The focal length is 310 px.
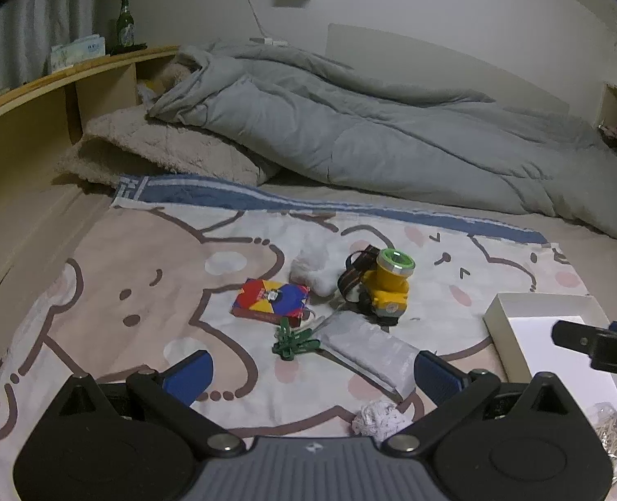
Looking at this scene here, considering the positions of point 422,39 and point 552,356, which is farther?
point 422,39

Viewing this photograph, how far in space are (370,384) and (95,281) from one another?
1.317ft

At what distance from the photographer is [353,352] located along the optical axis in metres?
0.330

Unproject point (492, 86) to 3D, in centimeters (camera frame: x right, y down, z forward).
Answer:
(74.7, -70.4, 96.3)

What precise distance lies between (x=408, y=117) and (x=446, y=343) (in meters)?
0.617

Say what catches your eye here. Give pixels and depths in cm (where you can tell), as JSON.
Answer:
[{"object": "white fluffy wad", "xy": [314, 265], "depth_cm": 42.7}, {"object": "silver-grey pouch", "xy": [367, 351], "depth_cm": 33.1}, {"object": "wooden shelf", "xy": [48, 102]}, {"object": "colourful card box", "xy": [270, 300], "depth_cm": 39.0}, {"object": "grey duvet", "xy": [376, 126], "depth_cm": 71.1}, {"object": "cartoon-bear cloth", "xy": [109, 269], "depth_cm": 39.3}]

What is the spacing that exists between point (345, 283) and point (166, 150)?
437 mm

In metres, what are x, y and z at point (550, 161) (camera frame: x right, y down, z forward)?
(0.740, -0.300, 0.699)

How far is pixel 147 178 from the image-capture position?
0.554 m

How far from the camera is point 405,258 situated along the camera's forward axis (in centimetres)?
38.7

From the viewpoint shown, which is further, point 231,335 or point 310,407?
point 231,335

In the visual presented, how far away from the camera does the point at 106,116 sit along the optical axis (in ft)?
1.676

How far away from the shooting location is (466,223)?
23.29 inches

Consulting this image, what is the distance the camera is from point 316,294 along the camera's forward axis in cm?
41.0

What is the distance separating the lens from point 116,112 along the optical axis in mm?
528

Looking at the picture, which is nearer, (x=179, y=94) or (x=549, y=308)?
(x=549, y=308)

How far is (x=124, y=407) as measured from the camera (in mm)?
77

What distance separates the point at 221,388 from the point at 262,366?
54mm
